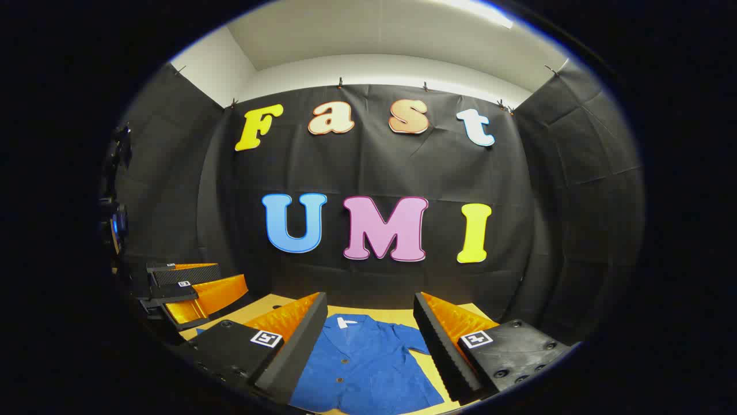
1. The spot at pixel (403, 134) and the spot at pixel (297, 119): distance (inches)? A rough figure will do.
roughly 22 in
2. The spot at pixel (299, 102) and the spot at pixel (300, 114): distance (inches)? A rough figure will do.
roughly 5 in
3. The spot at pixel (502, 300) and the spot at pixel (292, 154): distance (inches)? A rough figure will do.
roughly 58 in
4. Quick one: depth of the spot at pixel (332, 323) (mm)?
645 mm or so.
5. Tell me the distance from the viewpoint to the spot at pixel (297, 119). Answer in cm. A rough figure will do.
81 cm.
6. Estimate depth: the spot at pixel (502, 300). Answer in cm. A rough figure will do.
Somewhere near 75 cm.
